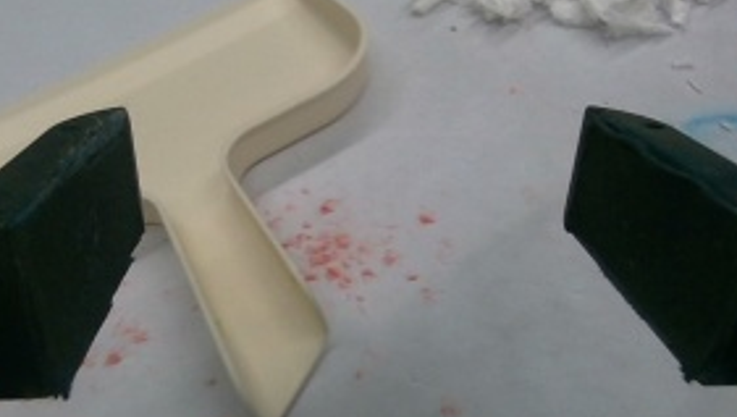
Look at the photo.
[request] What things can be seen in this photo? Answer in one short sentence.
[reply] There is a cream dustpan-like object, scattered red bits, some white crumpled material and a blue mark on a pale surface.
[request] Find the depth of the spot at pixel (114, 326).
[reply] about 6.6 inches
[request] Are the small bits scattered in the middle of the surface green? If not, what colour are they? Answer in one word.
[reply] Red
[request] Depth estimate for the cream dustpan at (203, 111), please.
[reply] about 8.7 inches
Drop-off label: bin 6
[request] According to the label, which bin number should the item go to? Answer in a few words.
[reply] Bin 6
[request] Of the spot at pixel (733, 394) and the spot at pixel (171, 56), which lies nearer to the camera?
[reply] the spot at pixel (733, 394)
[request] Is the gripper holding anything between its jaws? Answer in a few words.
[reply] No, the jaws are open.
